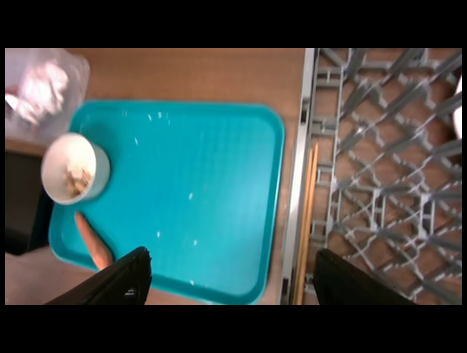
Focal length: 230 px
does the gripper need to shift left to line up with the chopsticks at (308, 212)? nope
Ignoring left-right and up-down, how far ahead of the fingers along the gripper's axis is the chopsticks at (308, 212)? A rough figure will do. 18 centimeters
